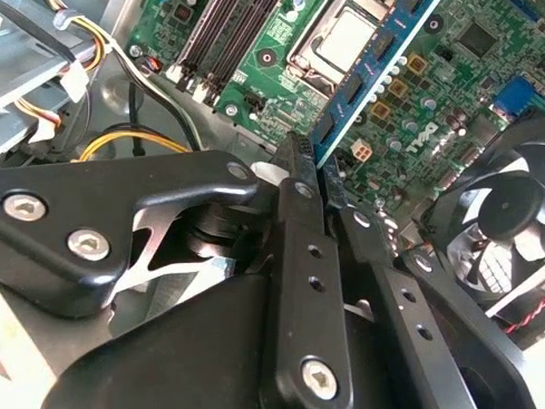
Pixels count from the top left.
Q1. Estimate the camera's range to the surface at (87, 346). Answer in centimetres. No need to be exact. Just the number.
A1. 7

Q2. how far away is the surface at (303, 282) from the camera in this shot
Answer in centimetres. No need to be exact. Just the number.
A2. 8

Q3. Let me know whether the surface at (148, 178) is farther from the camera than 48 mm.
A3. yes

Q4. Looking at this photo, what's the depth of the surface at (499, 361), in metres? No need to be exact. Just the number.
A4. 0.10

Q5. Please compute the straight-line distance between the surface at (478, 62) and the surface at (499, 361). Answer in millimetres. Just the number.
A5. 238

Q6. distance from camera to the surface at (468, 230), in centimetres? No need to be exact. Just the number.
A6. 25

